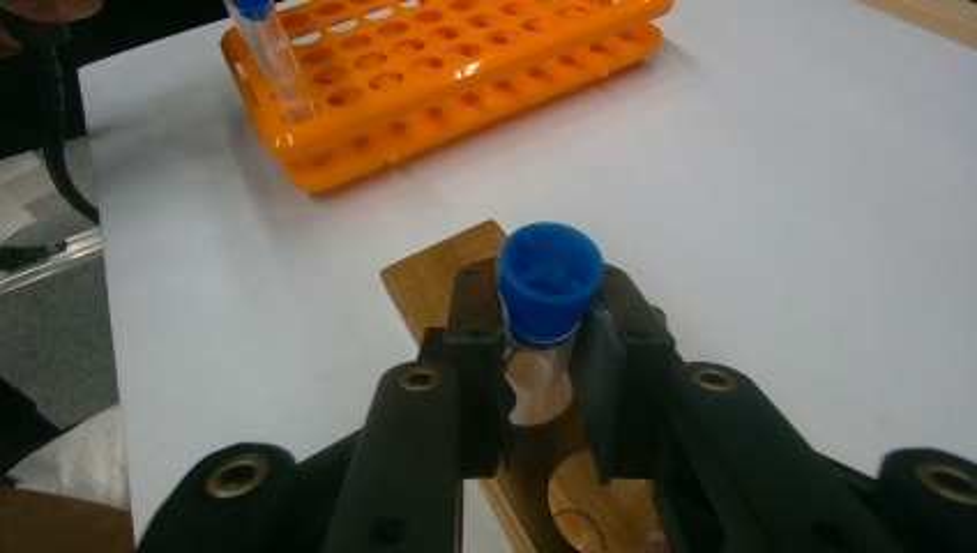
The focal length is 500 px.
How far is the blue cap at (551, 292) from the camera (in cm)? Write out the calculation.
Physical span: about 2.0 cm
Endpoints: (551, 224), (551, 344)
Span in the image = 344 - 224 = 120 px
Depth = focal length * physical span / span in the image = 500 * 2.0 / 120 = 8.3 cm
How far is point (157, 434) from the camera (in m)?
0.20
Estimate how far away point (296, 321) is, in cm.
22.8
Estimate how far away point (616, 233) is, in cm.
24.4
